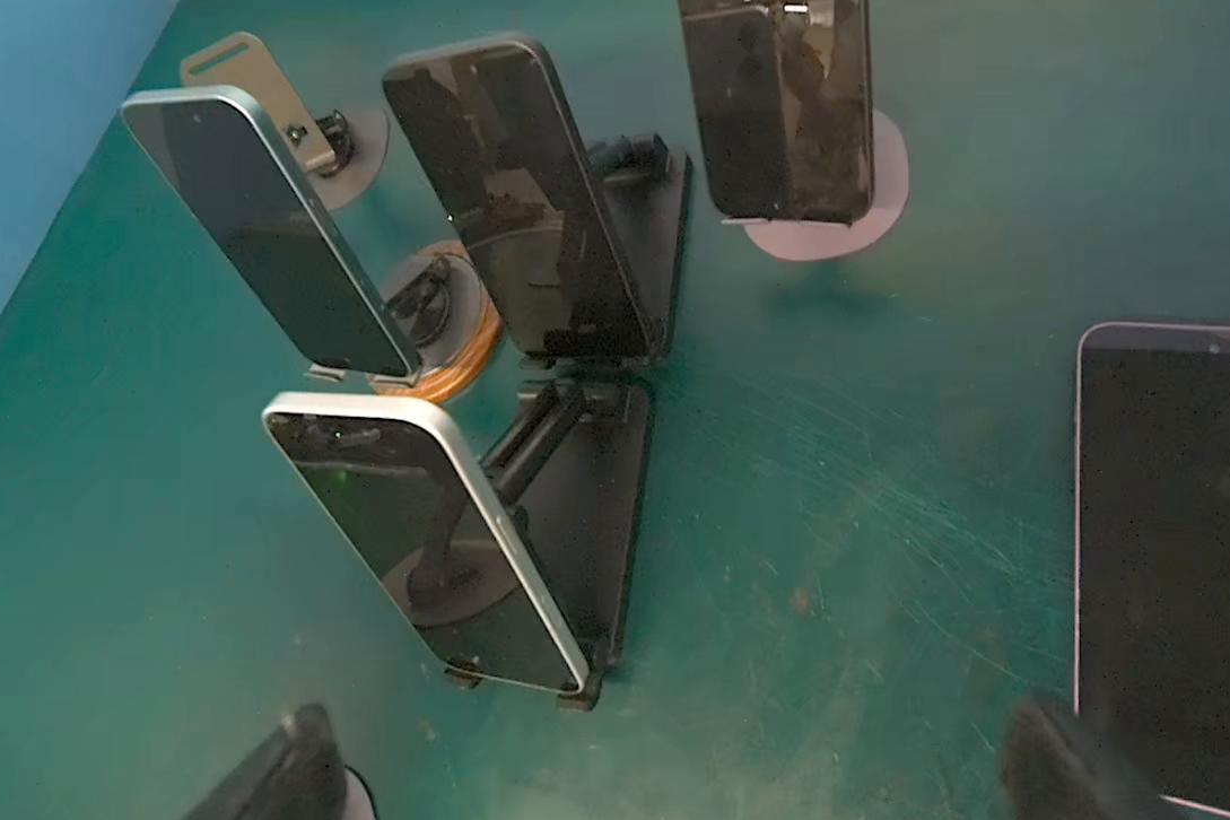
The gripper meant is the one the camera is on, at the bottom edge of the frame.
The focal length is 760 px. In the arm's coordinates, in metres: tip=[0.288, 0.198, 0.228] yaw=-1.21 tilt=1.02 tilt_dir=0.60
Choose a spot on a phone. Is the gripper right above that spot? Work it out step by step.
Phone: at (1204, 566)
Going straight down, the gripper lands at: (868, 756)
Gap right in the picture ≈ 0.117 m
Gap up in the picture ≈ 0.051 m
Picture right, in the arm's axes = (cos(yaw), sin(yaw)) = (cos(-1.21), sin(-1.21)) = (0.353, -0.936)
Picture up, in the arm's axes = (-sin(yaw), cos(yaw)) = (0.936, 0.353)
Move = gap right × picture right + gap up × picture up = 0.117 × (0.353, -0.936) + 0.051 × (0.936, 0.353) = (0.089, -0.092) m
New position = tip + move = (0.288, 0.198) + (0.089, -0.092) = (0.377, 0.106) m
Length of the move = √(0.089² + (-0.092)²) = 0.128 m
Lined up (within 0.02 m)? 0.128 ≥ 0.02, so no
